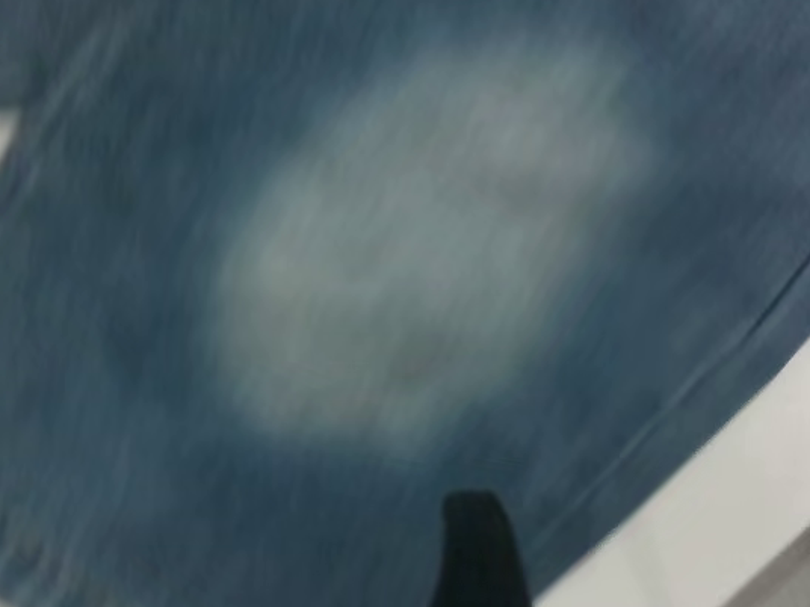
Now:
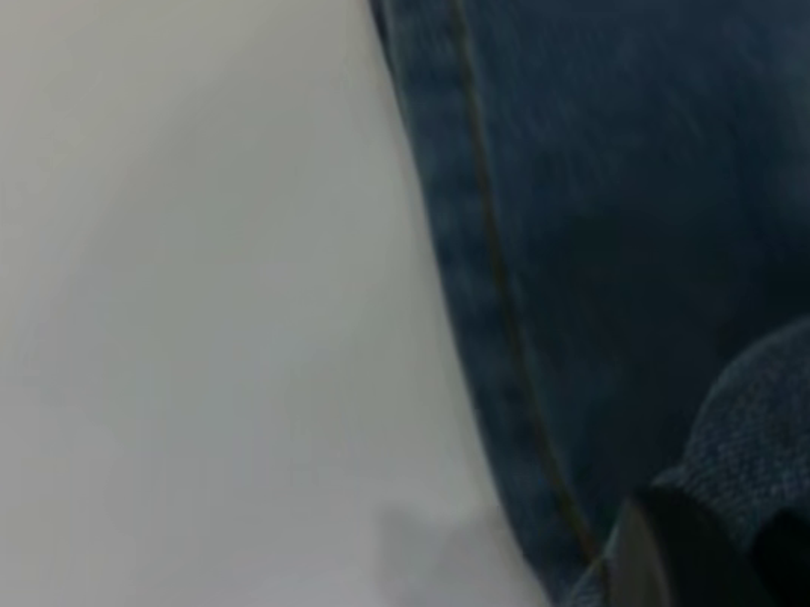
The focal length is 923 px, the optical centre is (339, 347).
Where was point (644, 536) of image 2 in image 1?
on the gripper
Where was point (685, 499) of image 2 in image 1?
on the gripper
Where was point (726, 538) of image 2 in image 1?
on the gripper
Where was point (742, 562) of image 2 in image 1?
on the gripper
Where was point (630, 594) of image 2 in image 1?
on the gripper
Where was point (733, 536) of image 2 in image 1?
on the gripper
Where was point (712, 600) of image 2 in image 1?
on the gripper
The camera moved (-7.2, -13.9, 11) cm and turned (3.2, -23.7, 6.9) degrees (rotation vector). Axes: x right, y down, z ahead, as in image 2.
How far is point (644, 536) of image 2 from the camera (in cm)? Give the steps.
Same point in image 1: it moves with the camera, so can't triangulate
Estimated depth: about 11.0 cm
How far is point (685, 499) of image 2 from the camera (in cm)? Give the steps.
Same point in image 1: it moves with the camera, so can't triangulate
Estimated depth: about 11.9 cm
